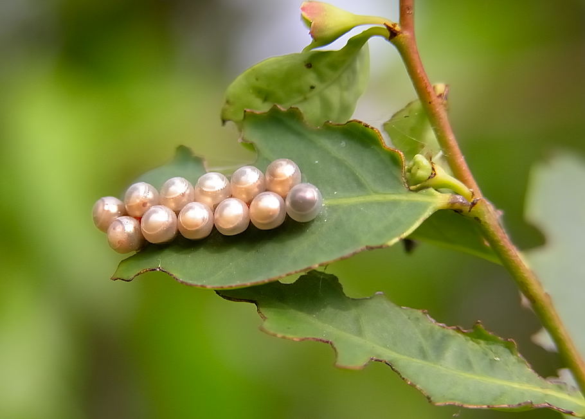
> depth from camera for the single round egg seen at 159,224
About 4.4 cm.
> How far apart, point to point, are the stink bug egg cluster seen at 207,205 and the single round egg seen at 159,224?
About 0.3 cm.
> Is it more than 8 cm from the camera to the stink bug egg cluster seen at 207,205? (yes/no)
No.
